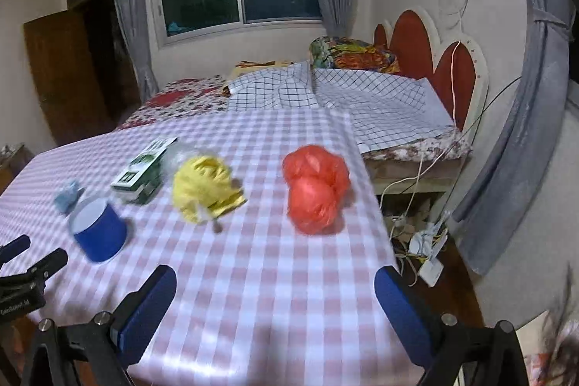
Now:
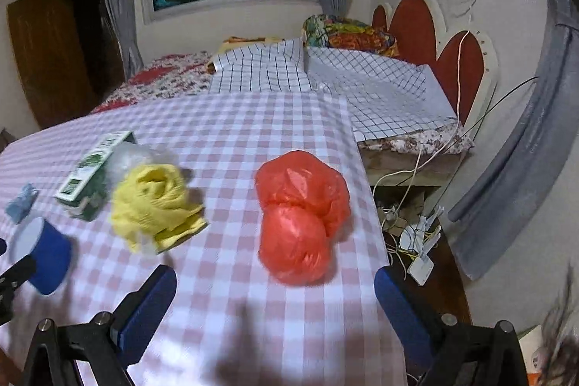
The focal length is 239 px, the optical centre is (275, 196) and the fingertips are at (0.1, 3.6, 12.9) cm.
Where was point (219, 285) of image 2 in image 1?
[258, 239]
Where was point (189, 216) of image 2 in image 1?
[233, 194]
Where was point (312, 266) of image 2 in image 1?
[326, 216]
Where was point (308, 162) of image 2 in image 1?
[319, 151]
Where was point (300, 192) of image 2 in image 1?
[315, 168]
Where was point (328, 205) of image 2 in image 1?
[334, 175]
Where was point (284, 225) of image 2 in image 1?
[305, 189]
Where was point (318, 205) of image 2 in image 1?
[327, 176]
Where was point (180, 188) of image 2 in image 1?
[227, 172]
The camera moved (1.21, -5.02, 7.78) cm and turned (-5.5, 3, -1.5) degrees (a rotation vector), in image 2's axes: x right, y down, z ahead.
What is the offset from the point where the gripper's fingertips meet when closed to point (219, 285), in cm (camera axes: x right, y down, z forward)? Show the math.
Same point in image 1: (258, 239)
Lens distortion: too large to triangulate
Estimated depth ~ 17.4 cm
Right of the camera ~ -4.4 cm
Down from the camera ~ 6.9 cm
Offset = (right, down, depth) - fingertips = (-4.4, 6.9, 17.4) - (0.1, 3.6, 12.9) = (-4.5, 3.3, 4.5) cm
If I closed now, would that point be between the fingertips? no
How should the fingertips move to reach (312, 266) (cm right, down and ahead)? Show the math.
Same point in image 1: (326, 216)
Lens distortion: small
Without the rotation = (326, 216) rotated by (5.5, -3, 1.5) degrees = (313, 194)
Disparity in y = 194 - 266 = -72 px
Pixels from centre = 194 - 196 = -2 px
Depth = (focal length * move down - pixels from centre * move ahead) / disparity = (239 * (-5.02) - (-2) * 7.78) / (-72) = (-1199.78 - (-15.56)) / (-72) = -1184.22 / (-72) = 16.4 cm
Right of the camera ~ 2.7 cm
Down from the camera ~ 5.0 cm
Offset = (right, down, depth) - fingertips = (2.7, 5.0, 16.4) - (0.1, 3.6, 12.9) = (2.6, 1.4, 3.5) cm
If I closed now, would that point be between the fingertips? no
